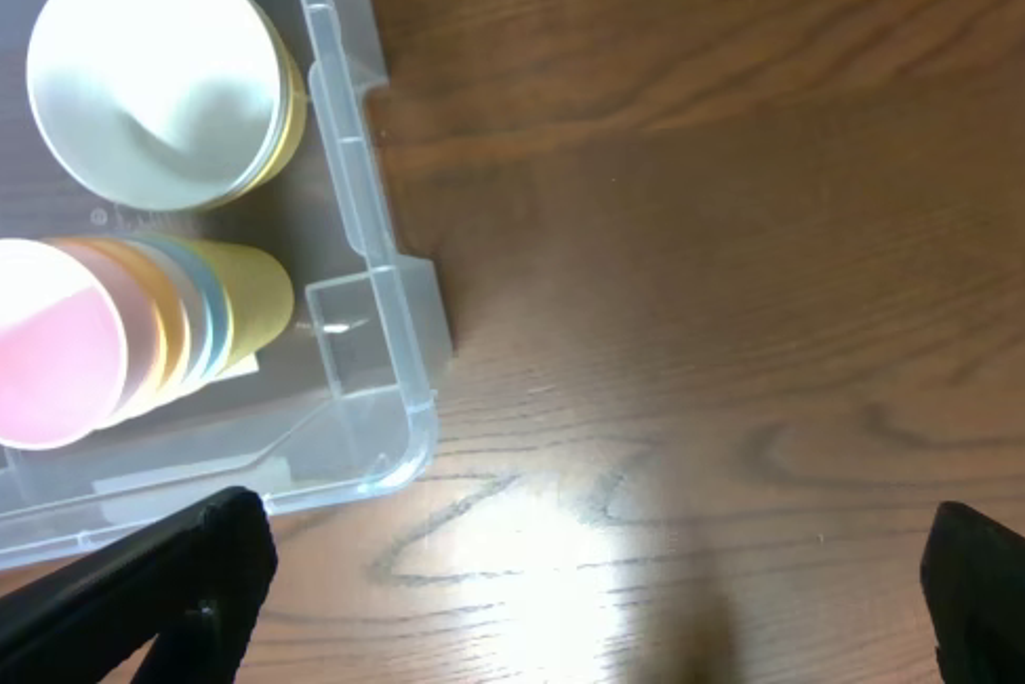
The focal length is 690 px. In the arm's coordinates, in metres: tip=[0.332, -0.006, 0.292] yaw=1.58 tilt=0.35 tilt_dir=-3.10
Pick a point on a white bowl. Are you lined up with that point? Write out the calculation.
White bowl: at (156, 76)
Going straight down, the gripper lands at: (596, 322)
Error right in the image ≈ -0.236 m
Error up in the image ≈ 0.132 m
Image right, in the arm's axes = (cos(yaw), sin(yaw)) = (cos(1.58), sin(1.58)) = (-0.009, 1.000)
Image up, in the arm's axes = (-sin(yaw), cos(yaw)) = (-1.000, -0.009)
Move = error right × image right + error up × image up = -0.236 × (-0.009, 1.000) + 0.132 × (-1.000, -0.009) = (-0.130, -0.237) m
Goal = tip + move = (0.332, -0.006) + (-0.130, -0.237) = (0.202, -0.243) m
Length of the move = √((-0.130)² + (-0.237)²) = 0.270 m
Lined up (within 0.02 m)? 0.270 ≥ 0.02, so no
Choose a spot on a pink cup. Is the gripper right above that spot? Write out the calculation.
Pink cup: at (19, 316)
Going straight down, the gripper lands at: (596, 322)
Error right in the image ≈ -0.208 m
Error up in the image ≈ 0.016 m
Image right, in the arm's axes = (cos(yaw), sin(yaw)) = (cos(1.58), sin(1.58)) = (-0.009, 1.000)
Image up, in the arm's axes = (-sin(yaw), cos(yaw)) = (-1.000, -0.009)
Move = error right × image right + error up × image up = -0.208 × (-0.009, 1.000) + 0.016 × (-1.000, -0.009) = (-0.014, -0.208) m
Goal = tip + move = (0.332, -0.006) + (-0.014, -0.208) = (0.318, -0.214) m
Length of the move = √((-0.014)² + (-0.208)²) = 0.208 m
Lined up (within 0.02 m)? 0.208 ≥ 0.02, so no
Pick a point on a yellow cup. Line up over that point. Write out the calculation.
Yellow cup: at (253, 280)
Going straight down, the gripper lands at: (596, 322)
Error right in the image ≈ -0.174 m
Error up in the image ≈ 0.025 m
Image right, in the arm's axes = (cos(yaw), sin(yaw)) = (cos(1.58), sin(1.58)) = (-0.009, 1.000)
Image up, in the arm's axes = (-sin(yaw), cos(yaw)) = (-1.000, -0.009)
Move = error right × image right + error up × image up = -0.174 × (-0.009, 1.000) + 0.025 × (-1.000, -0.009) = (-0.023, -0.174) m
Goal = tip + move = (0.332, -0.006) + (-0.023, -0.174) = (0.309, -0.180) m
Length of the move = √((-0.023)² + (-0.174)²) = 0.176 m
Lined up before moving (within 0.02 m)? 0.176 ≥ 0.02, so no
